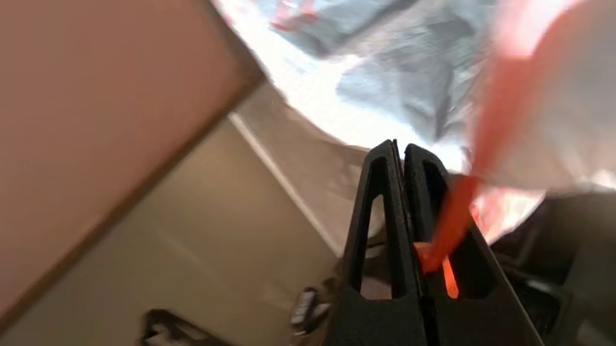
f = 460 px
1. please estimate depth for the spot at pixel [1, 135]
That's 0.610 m.
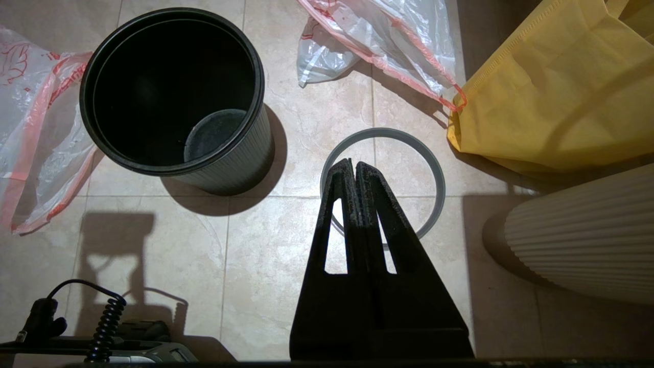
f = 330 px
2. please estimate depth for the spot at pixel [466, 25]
That's 0.764 m.
